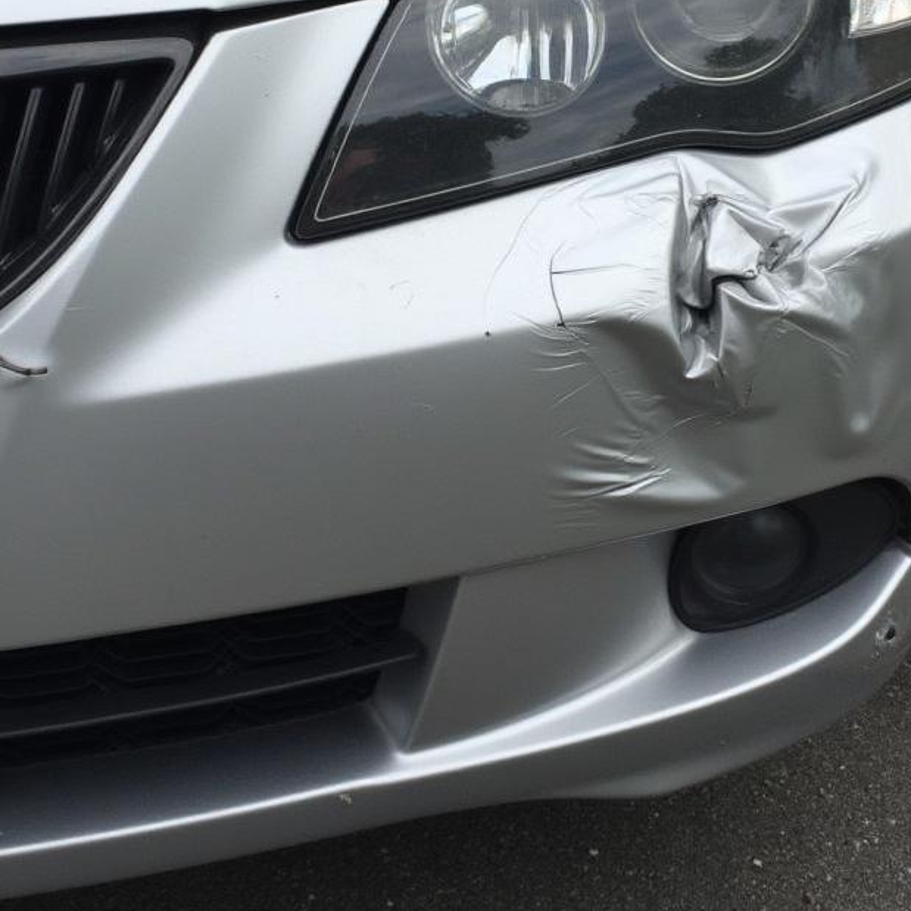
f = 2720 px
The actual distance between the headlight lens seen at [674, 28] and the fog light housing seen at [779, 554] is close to 1.2 feet.
